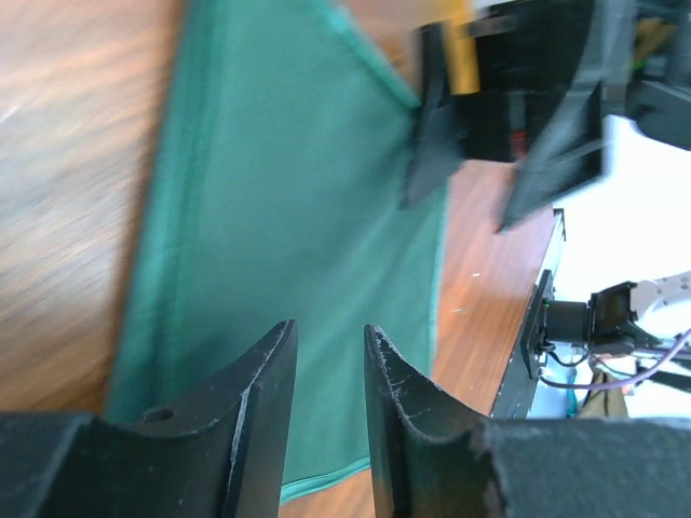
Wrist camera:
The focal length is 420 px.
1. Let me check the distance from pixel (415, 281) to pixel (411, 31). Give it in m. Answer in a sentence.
They're about 0.180 m apart.
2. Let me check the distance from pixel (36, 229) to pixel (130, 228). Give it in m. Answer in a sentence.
They're about 0.026 m apart.
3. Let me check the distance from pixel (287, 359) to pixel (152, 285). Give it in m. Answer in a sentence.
They're about 0.056 m apart.
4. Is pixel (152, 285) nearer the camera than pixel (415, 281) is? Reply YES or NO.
YES.
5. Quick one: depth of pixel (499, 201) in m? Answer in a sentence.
I'd estimate 0.486 m.
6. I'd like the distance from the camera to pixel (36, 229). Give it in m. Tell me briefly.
Looks like 0.116 m.
